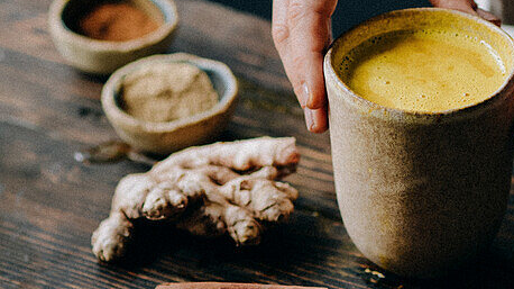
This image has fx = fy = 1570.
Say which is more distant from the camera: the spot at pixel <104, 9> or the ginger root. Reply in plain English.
I'd go with the spot at pixel <104, 9>.
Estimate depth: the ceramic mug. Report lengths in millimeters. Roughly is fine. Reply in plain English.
The ceramic mug sits about 647 millimeters away.
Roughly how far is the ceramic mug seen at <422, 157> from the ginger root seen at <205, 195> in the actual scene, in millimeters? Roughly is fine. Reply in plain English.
Estimated: 128 millimeters.
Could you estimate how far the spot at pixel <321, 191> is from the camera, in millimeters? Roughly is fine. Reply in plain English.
It's roughly 762 millimeters from the lens.
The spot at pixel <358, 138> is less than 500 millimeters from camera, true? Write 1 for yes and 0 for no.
0
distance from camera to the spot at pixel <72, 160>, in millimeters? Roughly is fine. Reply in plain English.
I'd say 784 millimeters.
